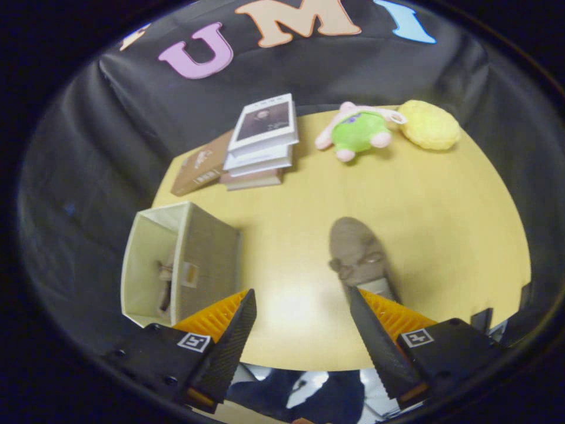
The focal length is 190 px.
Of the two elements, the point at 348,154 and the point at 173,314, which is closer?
the point at 173,314

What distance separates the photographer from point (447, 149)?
0.348 meters

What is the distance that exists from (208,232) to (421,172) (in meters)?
0.476

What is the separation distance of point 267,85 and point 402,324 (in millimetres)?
919

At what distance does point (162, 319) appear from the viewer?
300 mm

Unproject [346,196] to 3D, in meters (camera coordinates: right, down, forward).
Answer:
(0.136, -0.038, 0.394)

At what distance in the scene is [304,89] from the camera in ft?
2.149

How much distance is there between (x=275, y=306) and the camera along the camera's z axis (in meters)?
0.318

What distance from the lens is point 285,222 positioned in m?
0.412

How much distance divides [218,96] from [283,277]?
2.906 feet

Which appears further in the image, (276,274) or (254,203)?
(254,203)

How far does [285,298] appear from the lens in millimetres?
320

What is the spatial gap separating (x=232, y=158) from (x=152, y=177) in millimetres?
700

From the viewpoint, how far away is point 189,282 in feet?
0.825

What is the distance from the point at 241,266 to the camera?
1.283 feet

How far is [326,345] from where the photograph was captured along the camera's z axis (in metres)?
0.244

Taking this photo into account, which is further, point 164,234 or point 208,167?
point 208,167

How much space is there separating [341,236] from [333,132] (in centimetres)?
29.7

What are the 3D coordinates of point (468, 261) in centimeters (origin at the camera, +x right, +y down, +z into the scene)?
(34.1, 10.2, 22.0)

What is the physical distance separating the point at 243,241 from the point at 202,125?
2.576ft

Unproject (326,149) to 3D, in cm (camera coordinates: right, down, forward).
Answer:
(11.8, -20.0, 49.8)

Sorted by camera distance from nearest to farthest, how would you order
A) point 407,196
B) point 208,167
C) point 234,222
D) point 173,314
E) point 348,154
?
point 173,314 < point 407,196 < point 348,154 < point 234,222 < point 208,167

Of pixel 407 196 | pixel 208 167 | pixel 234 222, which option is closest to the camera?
pixel 407 196
